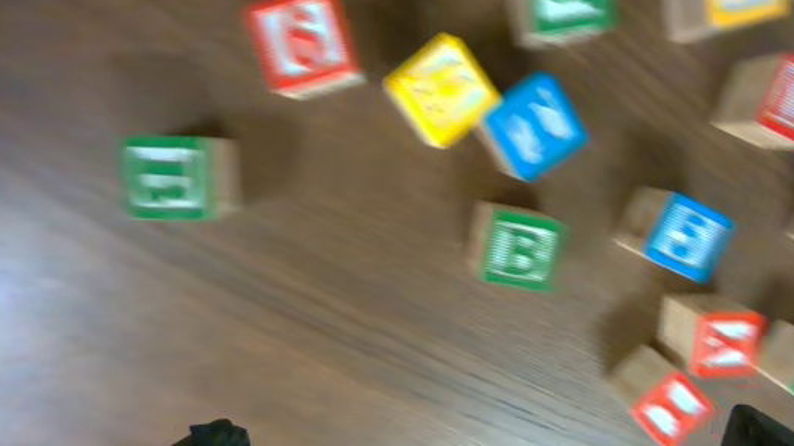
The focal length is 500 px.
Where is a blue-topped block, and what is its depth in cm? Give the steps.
Pixel: (535, 129)
Opposite edges: (509, 92), (557, 164)
Apparent size = √((557 − 509)² + (164 − 92)²) = 87 px
Physical size ≈ 3.3 cm
Distance = focal length × physical size / apparent size = 500 × 3.3 / 87 = 19.0 cm
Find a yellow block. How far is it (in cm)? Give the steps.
Pixel: (440, 87)
Opposite edges: (416, 55), (470, 127)
Apparent size = √((470 − 416)² + (127 − 55)²) = 90 px
Physical size ≈ 3.2 cm
Distance = focal length × physical size / apparent size = 500 × 3.2 / 90 = 17.8 cm
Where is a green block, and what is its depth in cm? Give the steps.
Pixel: (524, 240)
Opposite edges: (515, 286), (530, 213)
Apparent size = √((530 − 515)² + (286 − 213)²) = 75 px
Physical size ≈ 3.1 cm
Distance = focal length × physical size / apparent size = 500 × 3.1 / 75 = 20.7 cm
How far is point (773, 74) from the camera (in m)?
0.20
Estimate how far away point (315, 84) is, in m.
0.18
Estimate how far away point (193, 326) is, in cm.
22.5
